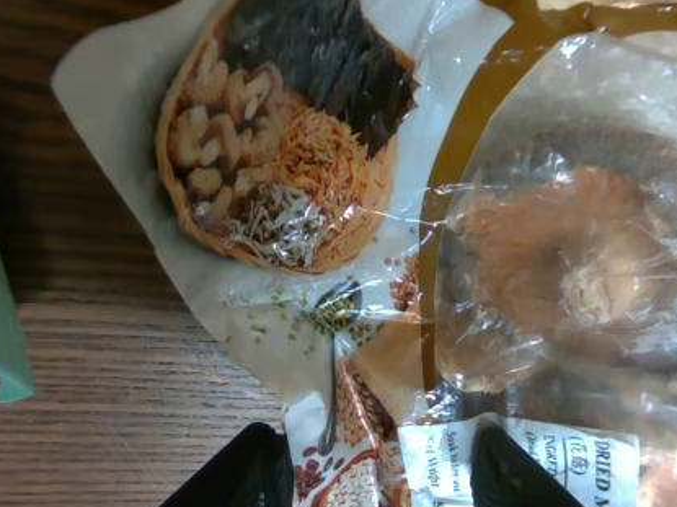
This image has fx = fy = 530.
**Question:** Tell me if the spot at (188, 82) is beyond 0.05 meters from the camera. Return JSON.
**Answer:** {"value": true}

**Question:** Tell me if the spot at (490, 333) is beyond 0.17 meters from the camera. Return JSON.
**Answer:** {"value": false}

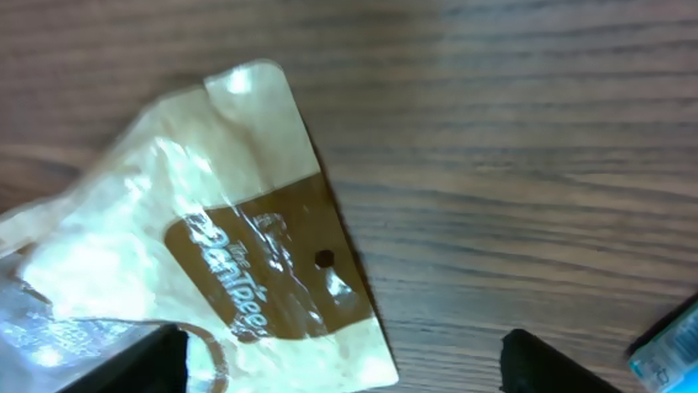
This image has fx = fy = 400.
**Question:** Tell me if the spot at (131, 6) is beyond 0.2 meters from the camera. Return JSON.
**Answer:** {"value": false}

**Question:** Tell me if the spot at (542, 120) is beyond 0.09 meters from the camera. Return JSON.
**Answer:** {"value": true}

